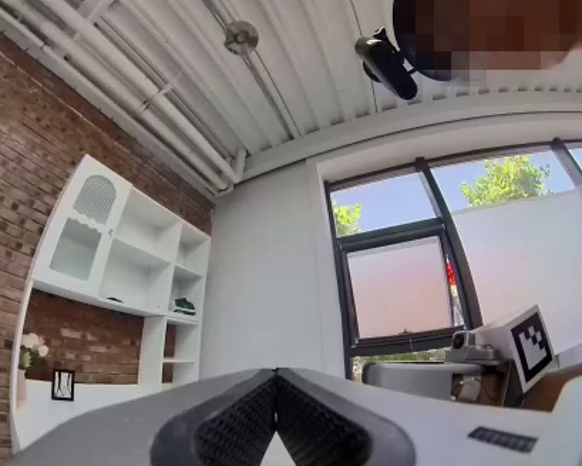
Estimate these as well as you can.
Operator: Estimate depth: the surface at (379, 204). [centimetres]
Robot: Depth: 187.7 centimetres.
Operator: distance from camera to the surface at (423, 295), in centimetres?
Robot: It's roughly 144.5 centimetres from the lens.
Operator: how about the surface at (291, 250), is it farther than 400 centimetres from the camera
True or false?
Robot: False.
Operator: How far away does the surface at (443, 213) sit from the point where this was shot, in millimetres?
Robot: Estimated at 1522 millimetres.
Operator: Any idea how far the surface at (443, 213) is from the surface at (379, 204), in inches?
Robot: My estimate is 21.4 inches.
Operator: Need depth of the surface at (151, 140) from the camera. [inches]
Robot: It's roughly 57.9 inches from the lens.
